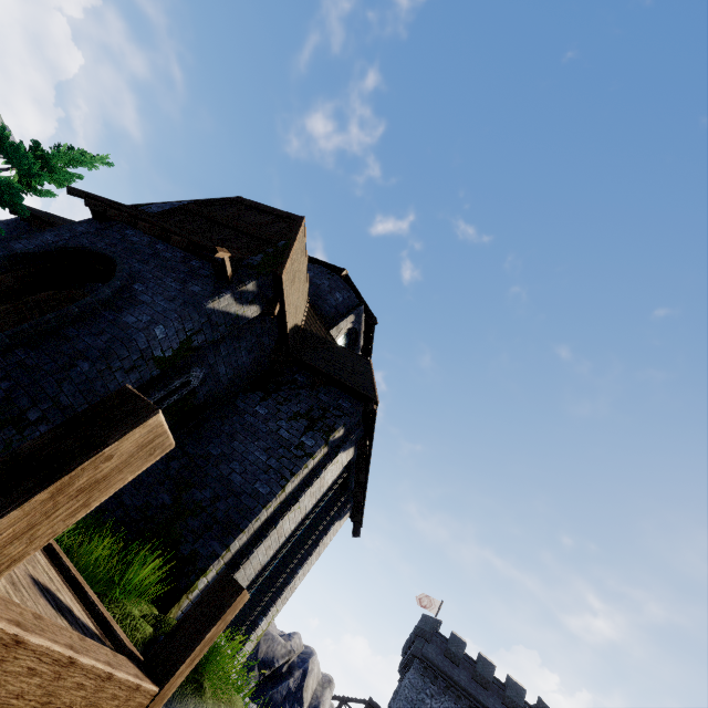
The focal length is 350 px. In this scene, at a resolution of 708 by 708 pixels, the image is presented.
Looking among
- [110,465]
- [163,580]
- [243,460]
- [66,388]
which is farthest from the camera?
[243,460]

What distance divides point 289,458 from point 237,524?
1720 mm

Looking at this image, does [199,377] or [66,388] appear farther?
[199,377]

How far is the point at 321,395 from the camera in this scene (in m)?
9.67

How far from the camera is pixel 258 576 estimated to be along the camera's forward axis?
8.39m

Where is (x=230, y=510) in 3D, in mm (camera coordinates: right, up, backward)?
(-2511, -3187, -7207)

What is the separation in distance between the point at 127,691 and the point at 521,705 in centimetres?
3837

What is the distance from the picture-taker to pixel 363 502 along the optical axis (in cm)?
1227

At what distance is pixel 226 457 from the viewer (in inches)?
320

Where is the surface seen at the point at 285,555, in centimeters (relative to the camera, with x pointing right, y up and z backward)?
(-190, -565, -991)

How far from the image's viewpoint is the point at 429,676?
29.7 metres

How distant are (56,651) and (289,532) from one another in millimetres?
6804

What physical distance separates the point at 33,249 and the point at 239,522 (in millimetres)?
8044

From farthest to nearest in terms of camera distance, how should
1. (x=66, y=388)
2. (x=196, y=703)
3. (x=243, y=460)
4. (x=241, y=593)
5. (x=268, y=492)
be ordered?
(x=243, y=460), (x=268, y=492), (x=66, y=388), (x=196, y=703), (x=241, y=593)

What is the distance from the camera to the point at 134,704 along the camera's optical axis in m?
3.01

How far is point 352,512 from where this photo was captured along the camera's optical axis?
12.2 m

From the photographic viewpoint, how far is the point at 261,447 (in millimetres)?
8352

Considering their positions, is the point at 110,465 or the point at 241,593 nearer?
the point at 110,465

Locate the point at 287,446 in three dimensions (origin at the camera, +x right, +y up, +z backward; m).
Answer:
(-1.59, -2.19, -8.41)

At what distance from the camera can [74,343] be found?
20.6 feet

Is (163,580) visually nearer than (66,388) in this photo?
No

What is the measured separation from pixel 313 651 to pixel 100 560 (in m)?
11.1

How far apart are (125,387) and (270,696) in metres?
12.9
